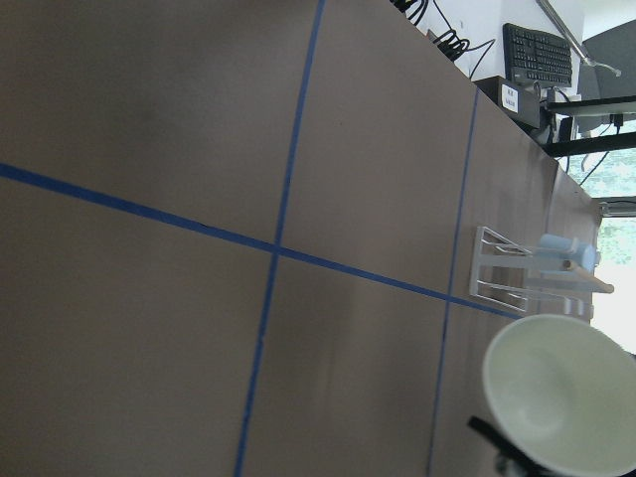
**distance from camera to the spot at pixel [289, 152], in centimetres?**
About 55.4 cm.

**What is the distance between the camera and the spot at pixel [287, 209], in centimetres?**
Roughly 55.3 cm from the viewpoint.

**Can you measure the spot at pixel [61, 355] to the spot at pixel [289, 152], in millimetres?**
Close to 319 mm.

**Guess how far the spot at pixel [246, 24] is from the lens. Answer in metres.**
I'd estimate 0.508 m.

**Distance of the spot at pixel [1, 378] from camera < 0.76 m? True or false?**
True

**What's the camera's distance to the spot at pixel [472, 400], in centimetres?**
87.0 cm or so.

